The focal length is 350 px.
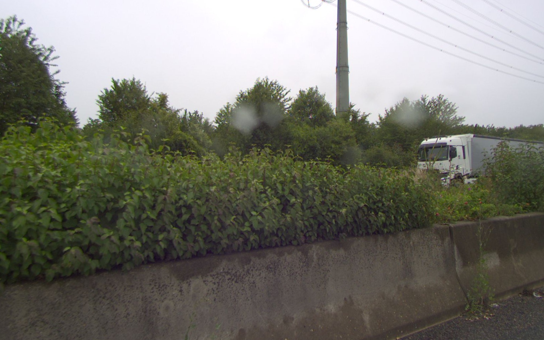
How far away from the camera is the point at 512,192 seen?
223 inches

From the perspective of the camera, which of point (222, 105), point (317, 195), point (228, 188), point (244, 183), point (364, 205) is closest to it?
point (228, 188)

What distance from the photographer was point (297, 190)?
305 cm

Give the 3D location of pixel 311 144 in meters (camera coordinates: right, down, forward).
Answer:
(3.43, -2.18, 30.23)

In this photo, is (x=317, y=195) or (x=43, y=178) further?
(x=317, y=195)

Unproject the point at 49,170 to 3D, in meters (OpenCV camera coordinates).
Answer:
(-1.47, 0.00, 2.24)

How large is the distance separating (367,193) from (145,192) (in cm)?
197

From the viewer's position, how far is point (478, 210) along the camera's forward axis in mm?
4353

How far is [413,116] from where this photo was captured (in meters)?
40.4

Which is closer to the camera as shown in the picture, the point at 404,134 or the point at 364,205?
the point at 364,205

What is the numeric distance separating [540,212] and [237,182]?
184 inches

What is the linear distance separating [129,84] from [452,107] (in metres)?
34.3

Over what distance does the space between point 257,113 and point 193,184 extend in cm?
2534

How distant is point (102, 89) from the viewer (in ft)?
93.7

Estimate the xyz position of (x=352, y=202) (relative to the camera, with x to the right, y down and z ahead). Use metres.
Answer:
(0.71, 0.28, 3.12)

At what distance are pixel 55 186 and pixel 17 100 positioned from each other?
25410 millimetres

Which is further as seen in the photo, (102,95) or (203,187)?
(102,95)

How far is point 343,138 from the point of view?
31.0 m

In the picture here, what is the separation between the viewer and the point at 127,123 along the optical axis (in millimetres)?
22342

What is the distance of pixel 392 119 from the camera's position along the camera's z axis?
45798mm

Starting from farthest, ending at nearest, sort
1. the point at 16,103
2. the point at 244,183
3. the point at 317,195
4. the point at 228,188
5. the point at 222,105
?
the point at 222,105
the point at 16,103
the point at 317,195
the point at 244,183
the point at 228,188

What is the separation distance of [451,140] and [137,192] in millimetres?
27195

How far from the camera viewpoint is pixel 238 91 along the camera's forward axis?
3637 centimetres
